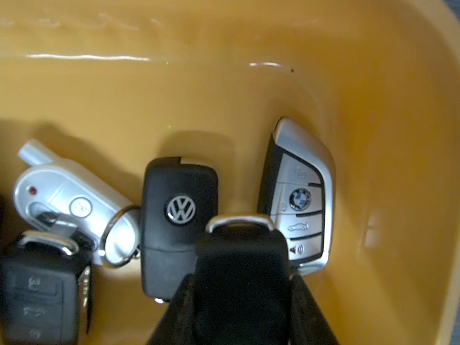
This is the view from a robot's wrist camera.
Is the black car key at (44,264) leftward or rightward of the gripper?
left
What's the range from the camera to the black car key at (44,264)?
roughly 99 mm
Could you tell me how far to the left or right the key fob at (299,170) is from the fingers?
22 mm to the right
